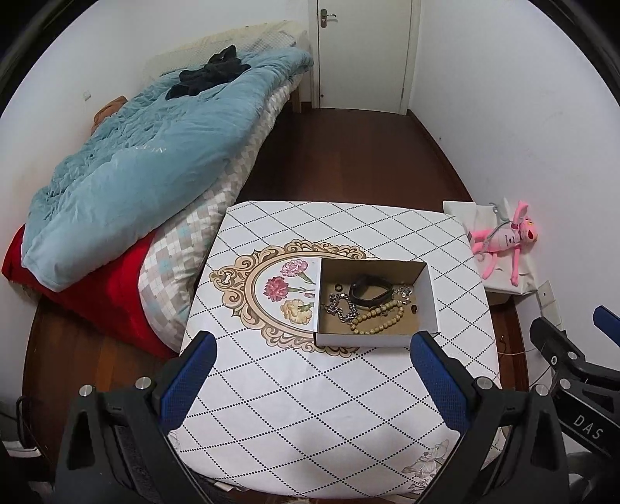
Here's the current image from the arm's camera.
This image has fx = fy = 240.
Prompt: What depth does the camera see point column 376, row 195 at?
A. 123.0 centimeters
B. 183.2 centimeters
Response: A

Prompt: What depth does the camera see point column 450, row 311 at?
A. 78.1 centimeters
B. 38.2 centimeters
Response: B

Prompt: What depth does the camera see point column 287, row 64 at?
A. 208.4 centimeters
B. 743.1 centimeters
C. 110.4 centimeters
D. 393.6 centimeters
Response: C

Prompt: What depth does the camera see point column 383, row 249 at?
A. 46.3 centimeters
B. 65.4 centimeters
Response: A

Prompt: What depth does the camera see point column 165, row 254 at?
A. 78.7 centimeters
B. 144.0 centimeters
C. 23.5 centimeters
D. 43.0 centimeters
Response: D

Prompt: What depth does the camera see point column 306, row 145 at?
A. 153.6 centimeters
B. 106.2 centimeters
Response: A

